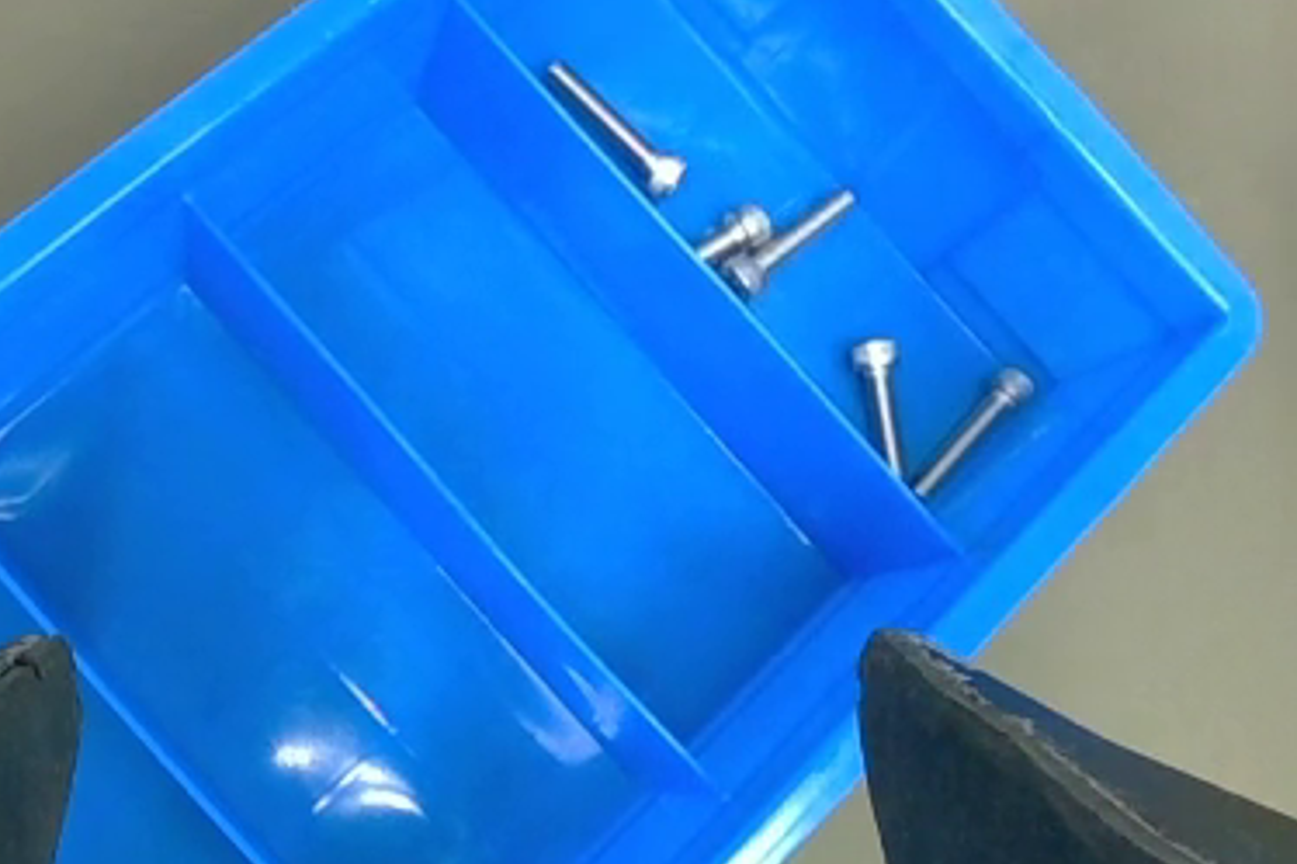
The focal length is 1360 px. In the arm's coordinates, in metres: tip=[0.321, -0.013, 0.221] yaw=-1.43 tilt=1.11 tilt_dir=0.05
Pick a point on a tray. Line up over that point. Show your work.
Tray: pixel (466, 664)
Where the gripper would land: (322, 747)
Gap right in the image ≈ 0.037 m
Gap up in the image ≈ 0.022 m
Image right, in the arm's axes = (cos(yaw), sin(yaw)) = (cos(-1.43), sin(-1.43)) = (0.140, -0.990)
Image up, in the arm's axes = (-sin(yaw), cos(yaw)) = (0.990, 0.140)
Move = gap right * image right + gap up * image up = 0.037 * (0.140, -0.990) + 0.022 * (0.990, 0.140) = (0.027, -0.034) m
Goal = tip + move = (0.321, -0.013) + (0.027, -0.034) = (0.348, -0.047) m
Distance to move = sqrt(0.027^2 + (-0.034)^2) = 0.043 m
Lined up before moving (within 0.02 m)? 0.043 >= 0.02, so no
